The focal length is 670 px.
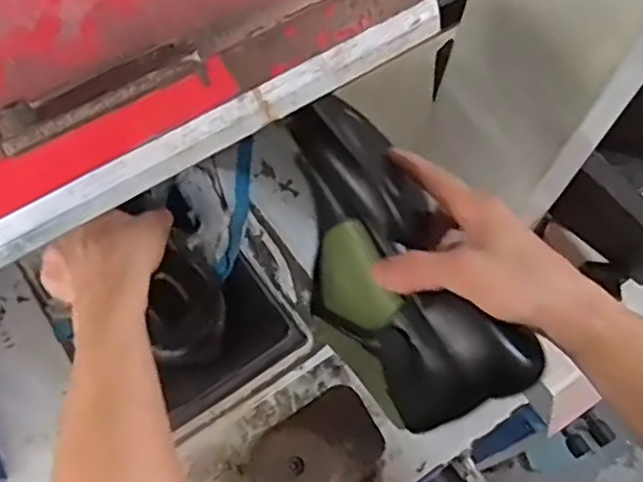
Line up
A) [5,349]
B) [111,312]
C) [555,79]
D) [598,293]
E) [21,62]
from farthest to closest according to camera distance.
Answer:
[5,349]
[555,79]
[111,312]
[598,293]
[21,62]

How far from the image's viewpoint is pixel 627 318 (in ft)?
1.247

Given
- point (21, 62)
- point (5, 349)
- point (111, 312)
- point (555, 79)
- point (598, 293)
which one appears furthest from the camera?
point (5, 349)

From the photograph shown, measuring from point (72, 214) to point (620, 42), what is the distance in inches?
15.14

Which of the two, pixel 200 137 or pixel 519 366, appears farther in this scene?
pixel 519 366

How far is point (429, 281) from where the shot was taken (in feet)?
1.300

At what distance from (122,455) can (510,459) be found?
1.108m

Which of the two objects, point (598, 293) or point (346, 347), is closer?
point (598, 293)

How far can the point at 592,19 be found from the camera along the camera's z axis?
1.529 feet

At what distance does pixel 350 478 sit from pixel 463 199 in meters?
0.206

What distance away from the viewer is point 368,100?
0.924 meters

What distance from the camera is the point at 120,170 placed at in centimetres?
25.6

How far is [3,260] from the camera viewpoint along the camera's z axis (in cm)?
25.0

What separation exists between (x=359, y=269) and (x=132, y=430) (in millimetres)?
167

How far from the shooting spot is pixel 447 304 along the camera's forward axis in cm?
40.4

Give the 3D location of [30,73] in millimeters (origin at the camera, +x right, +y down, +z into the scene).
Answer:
(-113, -65, 263)

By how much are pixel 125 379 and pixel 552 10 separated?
0.390 metres

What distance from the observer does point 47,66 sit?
26.5cm

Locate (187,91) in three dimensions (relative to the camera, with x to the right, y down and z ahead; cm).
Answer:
(-5.1, -5.7, 25.8)

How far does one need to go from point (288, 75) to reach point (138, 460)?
0.777ft

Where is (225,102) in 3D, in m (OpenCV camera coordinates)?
(-0.038, -0.055, 0.267)

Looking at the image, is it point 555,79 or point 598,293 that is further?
point 555,79

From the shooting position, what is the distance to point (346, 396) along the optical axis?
0.498 meters
